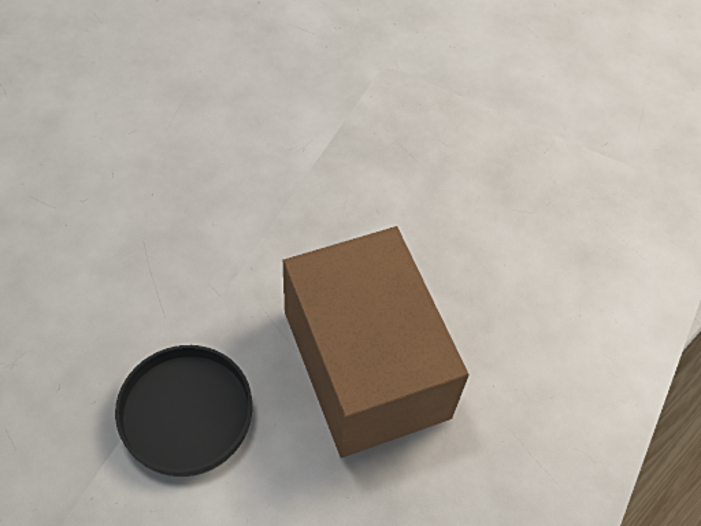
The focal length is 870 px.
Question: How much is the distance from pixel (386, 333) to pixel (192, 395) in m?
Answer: 0.158 m

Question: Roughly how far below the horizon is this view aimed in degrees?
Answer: 59 degrees

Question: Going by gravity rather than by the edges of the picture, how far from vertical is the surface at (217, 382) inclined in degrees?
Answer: 90 degrees

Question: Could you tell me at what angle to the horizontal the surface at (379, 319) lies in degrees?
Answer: 0 degrees

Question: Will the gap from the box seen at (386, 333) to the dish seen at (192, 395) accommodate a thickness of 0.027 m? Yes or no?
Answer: yes

